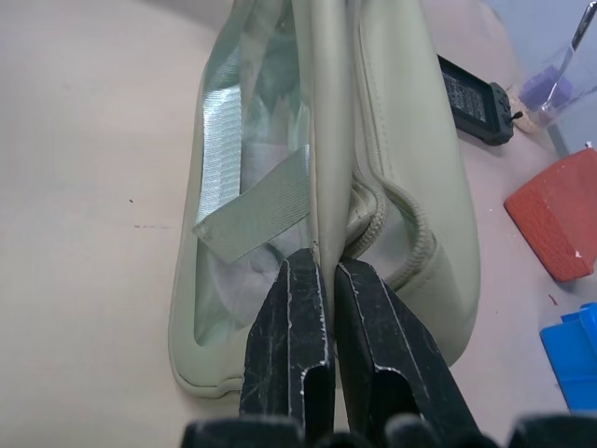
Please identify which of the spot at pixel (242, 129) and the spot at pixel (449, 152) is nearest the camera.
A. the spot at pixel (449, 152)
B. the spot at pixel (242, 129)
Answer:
A
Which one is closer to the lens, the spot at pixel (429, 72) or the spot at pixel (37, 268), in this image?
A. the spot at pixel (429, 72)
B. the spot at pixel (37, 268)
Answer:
A
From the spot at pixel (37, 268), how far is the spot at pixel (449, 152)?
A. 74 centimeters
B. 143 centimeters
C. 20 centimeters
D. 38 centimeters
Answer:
C
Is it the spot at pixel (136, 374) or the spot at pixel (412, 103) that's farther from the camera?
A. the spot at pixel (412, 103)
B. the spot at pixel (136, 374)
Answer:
B
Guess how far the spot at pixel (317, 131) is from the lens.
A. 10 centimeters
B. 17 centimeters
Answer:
A
